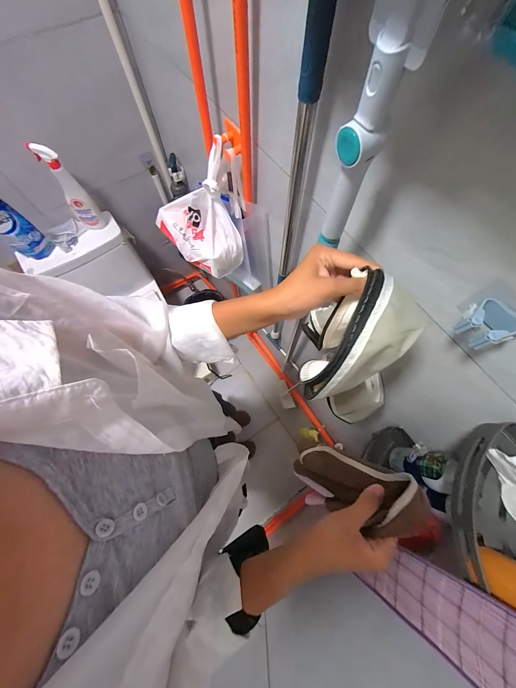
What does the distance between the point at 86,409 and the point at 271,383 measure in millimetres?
1332

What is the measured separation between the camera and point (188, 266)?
148.2cm

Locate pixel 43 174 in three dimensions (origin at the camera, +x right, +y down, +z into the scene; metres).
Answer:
(-0.689, -0.546, 0.791)

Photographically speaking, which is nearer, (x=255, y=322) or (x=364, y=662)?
(x=255, y=322)

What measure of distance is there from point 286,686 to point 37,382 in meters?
0.698

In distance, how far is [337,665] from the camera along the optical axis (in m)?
0.433

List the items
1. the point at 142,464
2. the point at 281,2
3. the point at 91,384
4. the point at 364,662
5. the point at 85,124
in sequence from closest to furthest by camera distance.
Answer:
1. the point at 91,384
2. the point at 142,464
3. the point at 281,2
4. the point at 364,662
5. the point at 85,124

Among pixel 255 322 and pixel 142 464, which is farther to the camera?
pixel 255 322

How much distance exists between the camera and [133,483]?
0.688 feet

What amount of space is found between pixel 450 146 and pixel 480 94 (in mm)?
44

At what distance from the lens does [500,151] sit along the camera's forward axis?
221 mm

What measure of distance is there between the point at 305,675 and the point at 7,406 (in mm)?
687

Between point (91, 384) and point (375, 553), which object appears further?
point (375, 553)

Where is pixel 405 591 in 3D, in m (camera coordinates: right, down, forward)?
(0.224, 0.377, 0.375)

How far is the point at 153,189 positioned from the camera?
42.75 inches

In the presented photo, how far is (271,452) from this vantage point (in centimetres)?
136.6

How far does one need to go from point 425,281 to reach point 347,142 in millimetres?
217

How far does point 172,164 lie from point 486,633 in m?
1.279

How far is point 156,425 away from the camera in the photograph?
9.95 inches

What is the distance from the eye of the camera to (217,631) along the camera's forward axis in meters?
0.276

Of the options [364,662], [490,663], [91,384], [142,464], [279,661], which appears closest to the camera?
[91,384]

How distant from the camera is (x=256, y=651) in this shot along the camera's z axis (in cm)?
52.6

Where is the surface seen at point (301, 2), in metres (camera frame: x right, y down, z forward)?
(0.054, -0.419, 0.302)
